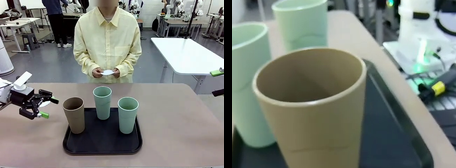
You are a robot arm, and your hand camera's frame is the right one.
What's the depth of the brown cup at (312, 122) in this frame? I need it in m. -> 0.156m.
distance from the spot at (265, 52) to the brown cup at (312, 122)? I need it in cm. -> 14.9cm.
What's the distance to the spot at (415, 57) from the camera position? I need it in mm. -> 775mm.
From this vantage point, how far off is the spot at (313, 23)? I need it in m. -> 0.359m.
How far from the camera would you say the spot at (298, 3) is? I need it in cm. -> 40.3cm.
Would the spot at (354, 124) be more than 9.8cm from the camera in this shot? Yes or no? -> Yes.
